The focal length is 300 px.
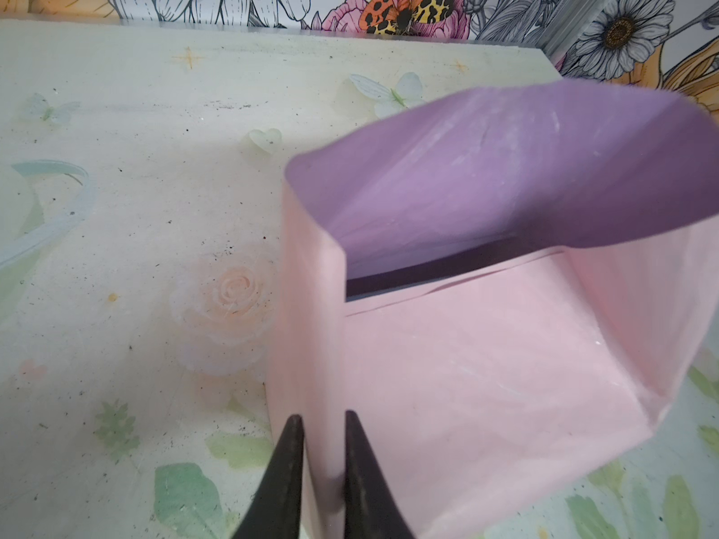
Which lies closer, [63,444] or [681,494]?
[63,444]

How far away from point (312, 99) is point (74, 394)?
0.338 m

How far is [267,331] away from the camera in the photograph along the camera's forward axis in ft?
0.752

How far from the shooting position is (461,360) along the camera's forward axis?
12.9 centimetres

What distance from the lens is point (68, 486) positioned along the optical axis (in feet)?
0.524

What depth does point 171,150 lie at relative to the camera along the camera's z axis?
0.264 meters

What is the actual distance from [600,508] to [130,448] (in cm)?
34.0

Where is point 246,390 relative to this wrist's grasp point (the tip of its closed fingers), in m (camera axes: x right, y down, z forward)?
(-0.068, 0.032, 0.115)

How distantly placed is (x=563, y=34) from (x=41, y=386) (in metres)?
0.841

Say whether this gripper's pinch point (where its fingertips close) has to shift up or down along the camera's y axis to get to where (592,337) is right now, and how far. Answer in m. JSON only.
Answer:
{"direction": "up", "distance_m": 0.020}

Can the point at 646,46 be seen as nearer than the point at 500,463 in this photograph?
No

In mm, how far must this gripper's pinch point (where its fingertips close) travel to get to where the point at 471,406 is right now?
61

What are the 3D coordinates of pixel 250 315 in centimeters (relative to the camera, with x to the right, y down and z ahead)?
(-8.7, 3.4, 23.0)

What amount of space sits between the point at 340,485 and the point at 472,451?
6.3cm

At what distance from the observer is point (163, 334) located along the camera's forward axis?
8.07 inches

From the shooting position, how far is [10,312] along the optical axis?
0.179m

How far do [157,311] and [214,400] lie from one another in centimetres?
7.5

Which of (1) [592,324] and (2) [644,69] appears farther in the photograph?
(2) [644,69]

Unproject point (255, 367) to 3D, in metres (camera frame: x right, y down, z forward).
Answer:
(-0.078, 0.067, 0.217)

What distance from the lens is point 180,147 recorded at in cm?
26.9

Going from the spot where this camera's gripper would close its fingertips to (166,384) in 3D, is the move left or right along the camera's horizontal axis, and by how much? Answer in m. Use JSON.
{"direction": "left", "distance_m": 0.120}

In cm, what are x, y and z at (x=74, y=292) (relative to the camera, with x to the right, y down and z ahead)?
(-20.6, 1.5, 19.6)

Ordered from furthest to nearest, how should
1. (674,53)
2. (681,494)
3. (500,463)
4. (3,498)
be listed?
(674,53), (681,494), (3,498), (500,463)

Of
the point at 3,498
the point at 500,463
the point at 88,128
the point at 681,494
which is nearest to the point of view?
the point at 500,463

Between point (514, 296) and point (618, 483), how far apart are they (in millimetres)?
244

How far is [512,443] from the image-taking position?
12.1 cm

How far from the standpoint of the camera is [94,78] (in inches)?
10.58
